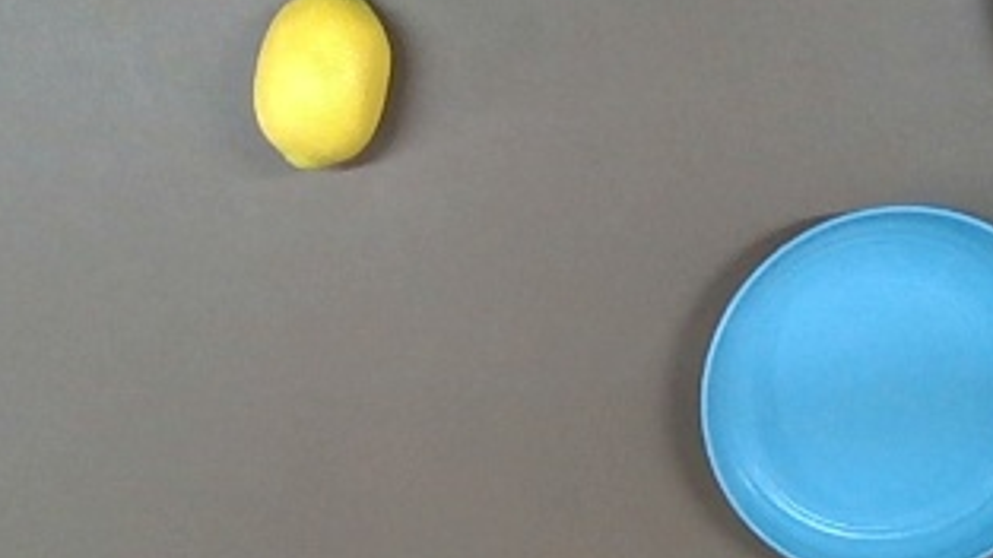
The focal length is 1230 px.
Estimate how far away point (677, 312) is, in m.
0.64
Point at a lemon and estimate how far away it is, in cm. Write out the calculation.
Location: (322, 68)
Edges: (258, 72), (388, 72)
Span in the image = 388 − 258 = 130 px
Actual span ≈ 6.0 cm
Depth = focal length × actual span / span in the image = 1230 × 6.0 / 130 = 56.8 cm
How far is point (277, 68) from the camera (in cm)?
56.9
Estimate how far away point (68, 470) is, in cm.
66.3
